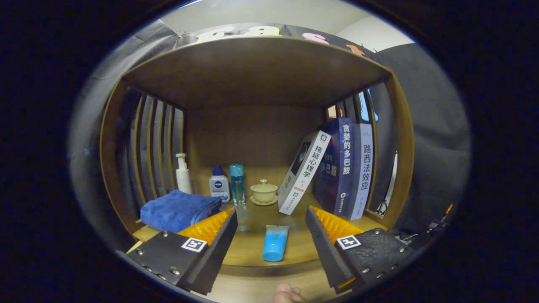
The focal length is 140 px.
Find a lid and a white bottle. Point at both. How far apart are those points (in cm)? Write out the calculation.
Lid: pixel (262, 187), depth ≈ 40.1 cm
White bottle: pixel (220, 188), depth ≈ 41.3 cm
Offset across the image ≈ 14.2 cm
Depth offset = 41.3 − 40.1 = 1.2 cm
Total distance = √(offset across the image² + depth offset²) = √(14.2² + 1.2²) = 14.3 cm
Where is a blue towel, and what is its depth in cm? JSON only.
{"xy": [178, 209], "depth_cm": 21.3}
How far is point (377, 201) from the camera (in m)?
0.655
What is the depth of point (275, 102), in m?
0.439
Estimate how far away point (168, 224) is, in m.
0.176
